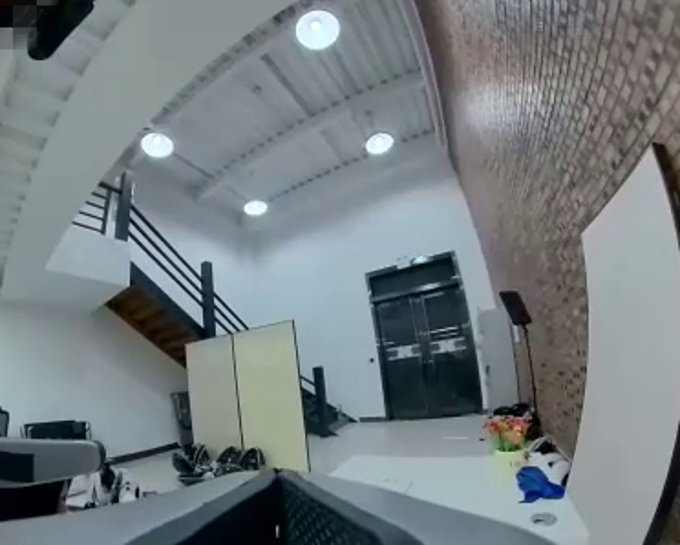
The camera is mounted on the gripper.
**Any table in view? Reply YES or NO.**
YES

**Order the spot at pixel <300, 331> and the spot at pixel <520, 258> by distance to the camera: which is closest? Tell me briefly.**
Closer: the spot at pixel <520, 258>

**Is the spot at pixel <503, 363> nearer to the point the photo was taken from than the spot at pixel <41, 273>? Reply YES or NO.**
NO

